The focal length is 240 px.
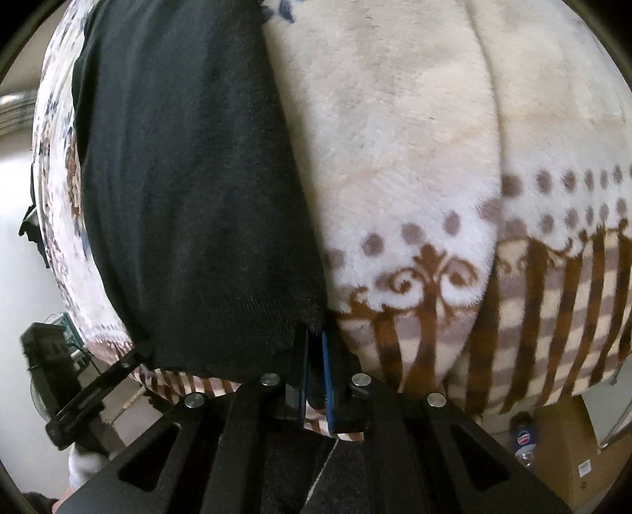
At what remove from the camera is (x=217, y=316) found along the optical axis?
0.425 feet

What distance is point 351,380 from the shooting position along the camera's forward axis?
0.080 metres

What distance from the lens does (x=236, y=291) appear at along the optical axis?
0.118 meters

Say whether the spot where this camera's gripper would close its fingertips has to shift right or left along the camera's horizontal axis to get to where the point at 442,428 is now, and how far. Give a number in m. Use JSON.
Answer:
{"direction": "right", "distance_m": 0.038}

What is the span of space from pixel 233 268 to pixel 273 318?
3.1 centimetres

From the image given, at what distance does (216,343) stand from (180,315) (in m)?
0.035

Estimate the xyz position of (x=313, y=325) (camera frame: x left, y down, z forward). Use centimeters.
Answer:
(0.1, 2.6, 10.6)

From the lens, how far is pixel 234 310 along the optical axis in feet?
0.403

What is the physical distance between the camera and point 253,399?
6.9 centimetres

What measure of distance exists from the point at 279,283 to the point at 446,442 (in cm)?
9.0

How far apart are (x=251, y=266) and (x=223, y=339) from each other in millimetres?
56

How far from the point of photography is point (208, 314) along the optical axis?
133 millimetres

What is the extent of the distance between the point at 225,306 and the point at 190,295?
1.18 inches

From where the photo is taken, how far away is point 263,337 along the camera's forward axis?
0.121m

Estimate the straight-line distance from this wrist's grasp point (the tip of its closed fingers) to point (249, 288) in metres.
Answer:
0.045

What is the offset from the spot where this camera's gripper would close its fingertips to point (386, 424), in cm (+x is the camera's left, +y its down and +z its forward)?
(-2.0, 1.0, -7.1)

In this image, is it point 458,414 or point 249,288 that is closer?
point 458,414

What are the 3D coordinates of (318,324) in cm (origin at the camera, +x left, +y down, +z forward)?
(-0.2, 2.5, 10.5)

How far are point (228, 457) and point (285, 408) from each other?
27 millimetres

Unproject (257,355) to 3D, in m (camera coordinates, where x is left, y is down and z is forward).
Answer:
(0.032, 0.049, 0.126)

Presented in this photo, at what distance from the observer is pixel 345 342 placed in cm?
10.5

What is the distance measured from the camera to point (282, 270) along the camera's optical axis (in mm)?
105

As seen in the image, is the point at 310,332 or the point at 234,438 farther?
the point at 310,332
